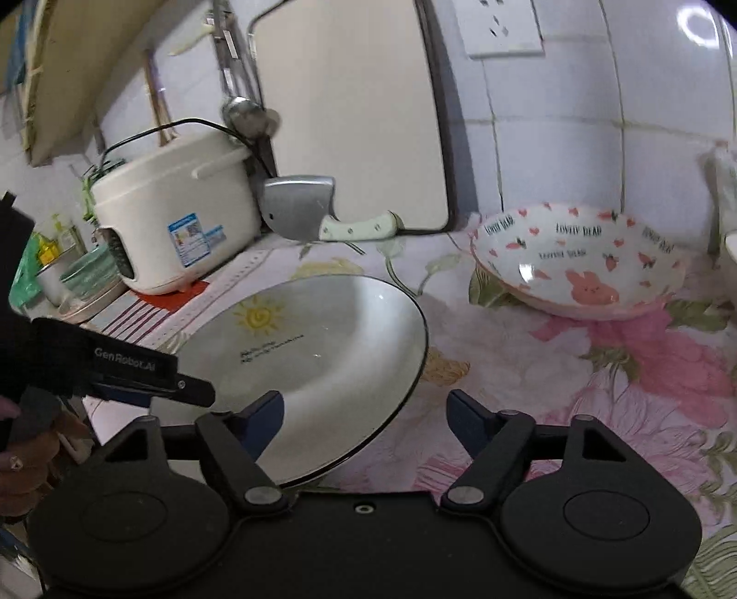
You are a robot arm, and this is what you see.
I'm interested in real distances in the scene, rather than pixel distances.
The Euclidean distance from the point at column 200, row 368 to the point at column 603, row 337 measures 12 inches.
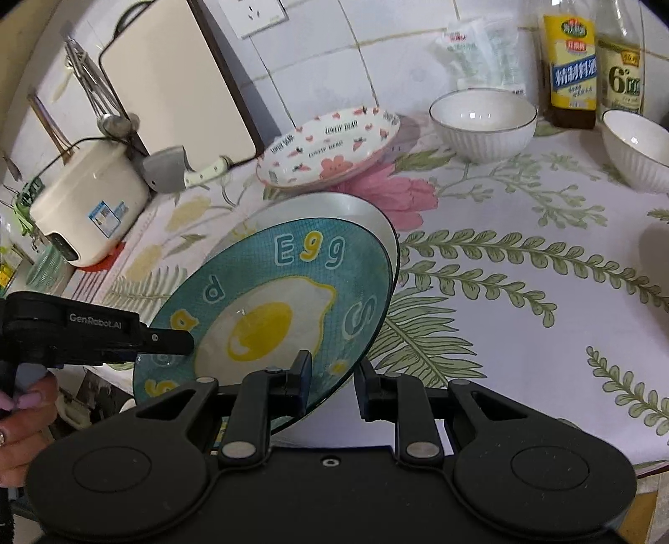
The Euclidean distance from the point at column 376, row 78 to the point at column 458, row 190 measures 10 inches.
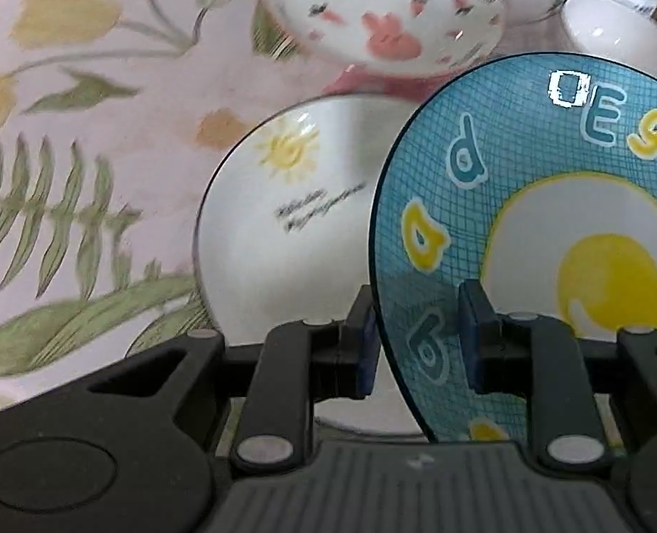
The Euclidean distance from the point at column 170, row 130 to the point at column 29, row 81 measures 5 inches.
